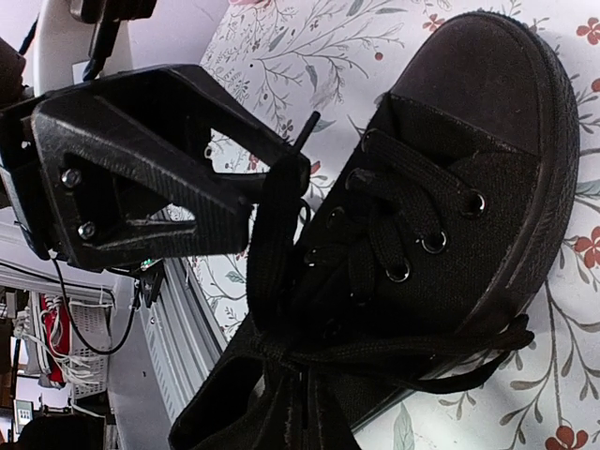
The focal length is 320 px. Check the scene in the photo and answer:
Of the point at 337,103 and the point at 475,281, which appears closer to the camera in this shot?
the point at 475,281

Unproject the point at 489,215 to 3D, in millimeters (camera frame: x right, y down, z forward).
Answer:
(56, -2, 83)

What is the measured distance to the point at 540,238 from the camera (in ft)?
0.247

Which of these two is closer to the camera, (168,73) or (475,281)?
(475,281)

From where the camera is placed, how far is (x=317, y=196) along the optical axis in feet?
0.647

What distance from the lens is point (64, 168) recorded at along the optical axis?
0.084 metres

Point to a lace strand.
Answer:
(272, 253)

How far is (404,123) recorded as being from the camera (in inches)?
4.06

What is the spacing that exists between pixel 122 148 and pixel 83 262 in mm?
56

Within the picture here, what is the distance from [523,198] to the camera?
0.250 ft

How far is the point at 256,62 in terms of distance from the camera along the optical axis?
315mm

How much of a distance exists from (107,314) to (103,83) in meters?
0.798

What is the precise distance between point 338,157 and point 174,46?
52.6 centimetres

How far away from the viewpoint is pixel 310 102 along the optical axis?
0.223 meters

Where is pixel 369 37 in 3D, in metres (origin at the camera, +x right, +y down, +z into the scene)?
(0.046, -0.126, 0.189)

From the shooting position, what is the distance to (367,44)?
0.190m

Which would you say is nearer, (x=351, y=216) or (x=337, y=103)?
(x=351, y=216)

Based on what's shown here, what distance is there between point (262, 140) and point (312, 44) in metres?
0.177
